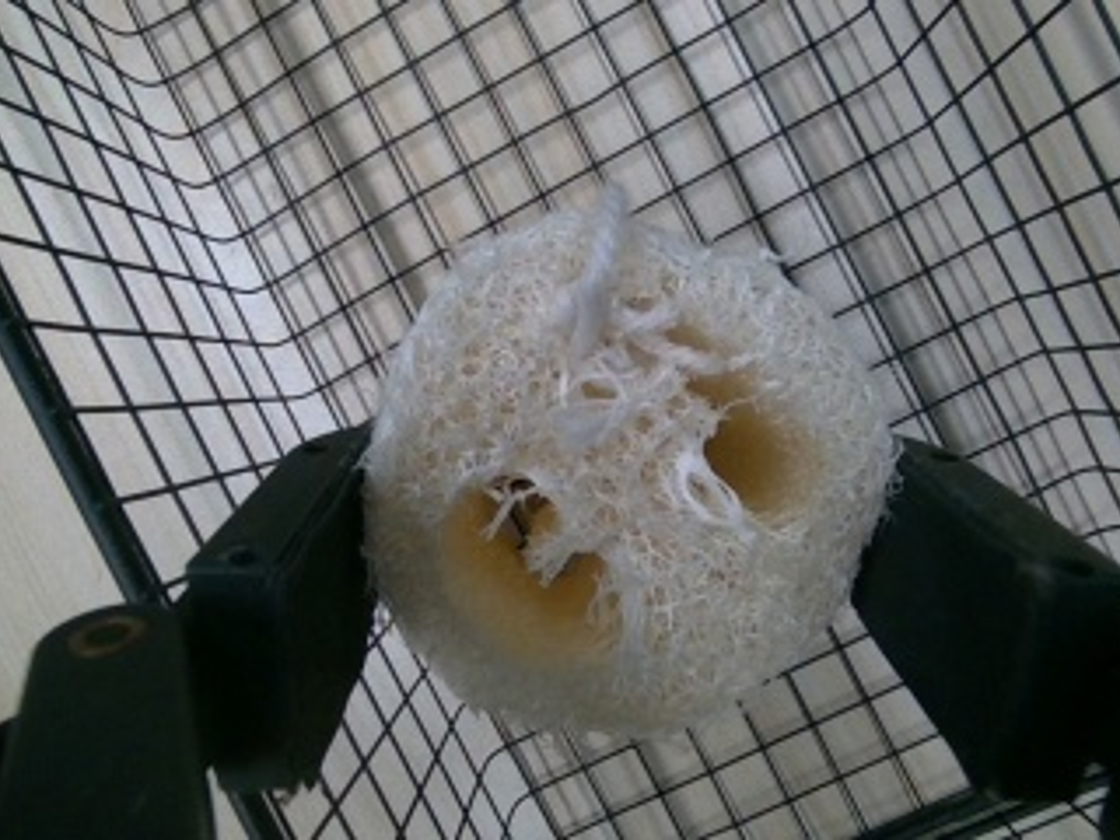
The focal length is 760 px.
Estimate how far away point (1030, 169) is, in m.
0.157
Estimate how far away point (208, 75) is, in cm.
17.4
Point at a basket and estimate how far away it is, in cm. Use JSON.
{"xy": [211, 173], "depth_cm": 17.4}
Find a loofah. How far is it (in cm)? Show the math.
Location: (631, 453)
Opposite edges: (513, 718), (717, 254)
Size in the image = √((717 - 513)² + (718 - 254)²) = 507 px
Physical size ≈ 5.0 cm
Depth = focal length × physical size / size in the image = 760 × 5.0 / 507 = 7.5 cm
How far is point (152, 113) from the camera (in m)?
0.176
